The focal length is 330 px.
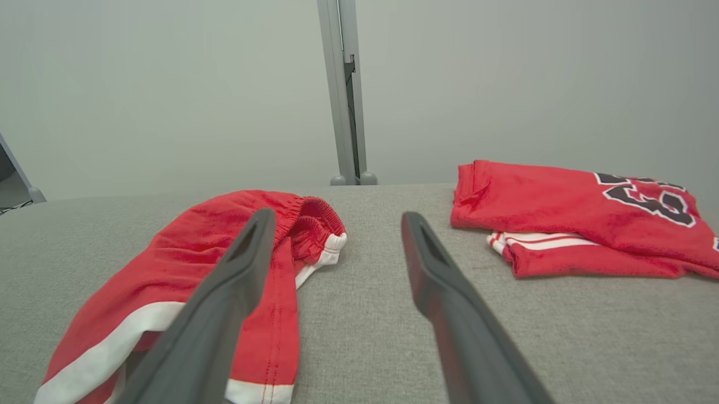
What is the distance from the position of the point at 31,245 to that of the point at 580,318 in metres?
0.595

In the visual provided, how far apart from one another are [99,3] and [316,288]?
76.7 centimetres

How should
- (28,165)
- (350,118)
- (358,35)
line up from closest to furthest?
(358,35)
(350,118)
(28,165)

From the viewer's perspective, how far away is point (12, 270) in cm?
32.6

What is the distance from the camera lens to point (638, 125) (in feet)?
2.038

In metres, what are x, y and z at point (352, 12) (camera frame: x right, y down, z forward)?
(-0.013, -0.347, 0.580)

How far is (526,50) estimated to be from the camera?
581 millimetres

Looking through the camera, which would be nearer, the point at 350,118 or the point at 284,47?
the point at 284,47

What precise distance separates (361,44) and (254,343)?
56.6cm

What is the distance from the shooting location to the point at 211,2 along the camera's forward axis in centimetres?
58.3

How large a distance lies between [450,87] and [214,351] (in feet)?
2.140

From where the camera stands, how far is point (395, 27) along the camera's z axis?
0.585 meters

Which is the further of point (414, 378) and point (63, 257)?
point (63, 257)

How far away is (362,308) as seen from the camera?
0.247m

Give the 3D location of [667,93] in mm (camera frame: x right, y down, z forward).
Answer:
(561, -197, 587)

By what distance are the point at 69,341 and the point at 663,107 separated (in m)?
0.899

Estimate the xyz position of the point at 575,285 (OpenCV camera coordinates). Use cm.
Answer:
(16.8, 6.6, 25.5)

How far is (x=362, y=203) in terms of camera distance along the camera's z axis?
0.395 metres

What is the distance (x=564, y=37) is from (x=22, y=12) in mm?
1110

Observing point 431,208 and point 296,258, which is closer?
point 296,258

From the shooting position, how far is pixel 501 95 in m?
0.623

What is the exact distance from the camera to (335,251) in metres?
0.276

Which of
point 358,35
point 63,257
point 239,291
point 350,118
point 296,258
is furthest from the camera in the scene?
point 350,118
